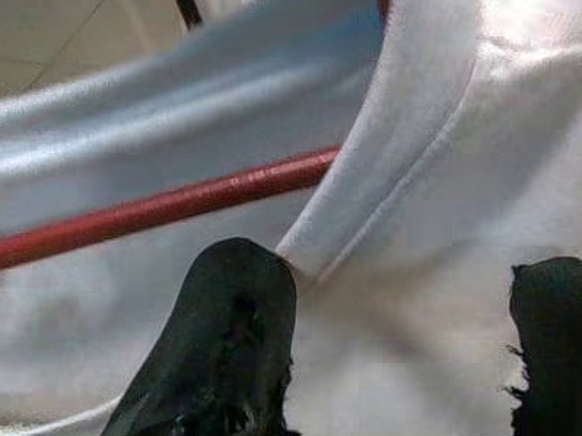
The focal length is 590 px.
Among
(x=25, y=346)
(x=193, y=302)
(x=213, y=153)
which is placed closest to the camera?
(x=193, y=302)

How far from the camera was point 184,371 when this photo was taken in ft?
0.216

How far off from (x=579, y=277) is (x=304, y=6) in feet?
0.190

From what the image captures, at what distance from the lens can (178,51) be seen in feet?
0.319

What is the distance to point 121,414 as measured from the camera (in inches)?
2.56

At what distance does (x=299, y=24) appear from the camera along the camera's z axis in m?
0.088

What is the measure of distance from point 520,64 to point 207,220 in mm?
59

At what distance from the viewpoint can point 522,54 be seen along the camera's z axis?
0.086 meters

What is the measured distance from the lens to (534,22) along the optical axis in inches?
3.38

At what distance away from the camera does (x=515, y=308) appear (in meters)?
0.096

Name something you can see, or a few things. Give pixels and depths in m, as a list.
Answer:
- red bar (184, 207): 0.103 m

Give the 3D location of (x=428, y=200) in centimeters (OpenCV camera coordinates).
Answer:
(2.3, -0.3, 9.7)

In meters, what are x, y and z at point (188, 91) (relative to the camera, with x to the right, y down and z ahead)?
(-0.016, -0.021, 0.098)

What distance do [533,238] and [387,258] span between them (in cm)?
3.1

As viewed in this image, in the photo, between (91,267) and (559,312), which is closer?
(559,312)

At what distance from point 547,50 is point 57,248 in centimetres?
9.1

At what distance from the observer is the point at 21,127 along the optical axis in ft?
0.344

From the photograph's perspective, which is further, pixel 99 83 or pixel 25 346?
pixel 25 346
